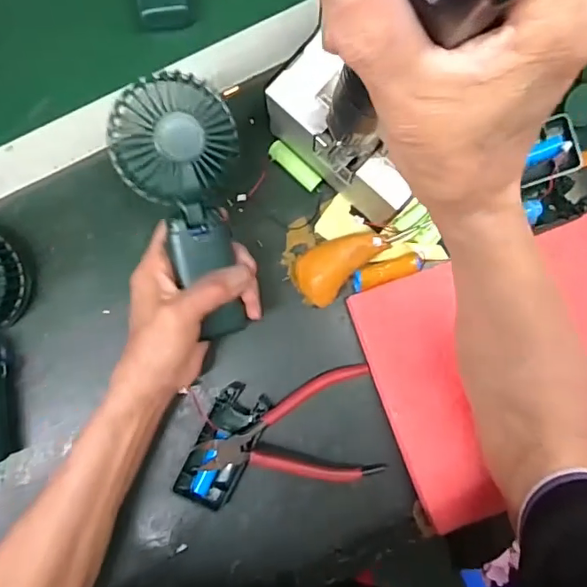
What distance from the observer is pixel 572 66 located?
0.481 feet

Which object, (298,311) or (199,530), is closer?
(199,530)

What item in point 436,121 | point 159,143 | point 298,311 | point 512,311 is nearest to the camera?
point 436,121

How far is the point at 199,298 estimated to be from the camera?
33.3cm

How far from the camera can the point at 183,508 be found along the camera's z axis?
405mm

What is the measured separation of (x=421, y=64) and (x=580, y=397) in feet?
0.811

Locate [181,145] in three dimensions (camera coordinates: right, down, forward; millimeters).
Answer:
(-73, -97, 325)

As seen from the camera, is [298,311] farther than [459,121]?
Yes

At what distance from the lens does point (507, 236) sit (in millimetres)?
213

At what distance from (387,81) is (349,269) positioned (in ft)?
0.815

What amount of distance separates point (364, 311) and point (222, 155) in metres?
0.160

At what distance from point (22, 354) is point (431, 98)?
0.390 metres

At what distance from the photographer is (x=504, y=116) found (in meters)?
0.160

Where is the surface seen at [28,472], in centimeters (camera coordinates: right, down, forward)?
(-21.8, 14.7, 40.9)

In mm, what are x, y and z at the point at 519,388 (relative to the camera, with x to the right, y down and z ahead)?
(135, 57, 297)

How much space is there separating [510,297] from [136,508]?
1.093 ft

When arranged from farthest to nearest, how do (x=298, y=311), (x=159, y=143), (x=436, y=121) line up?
(x=298, y=311) → (x=159, y=143) → (x=436, y=121)

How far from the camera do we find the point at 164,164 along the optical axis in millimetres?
326

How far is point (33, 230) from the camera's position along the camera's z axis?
1.355ft

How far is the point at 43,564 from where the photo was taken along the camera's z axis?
1.095ft

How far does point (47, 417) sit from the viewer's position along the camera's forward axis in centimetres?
42.0

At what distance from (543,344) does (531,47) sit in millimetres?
174
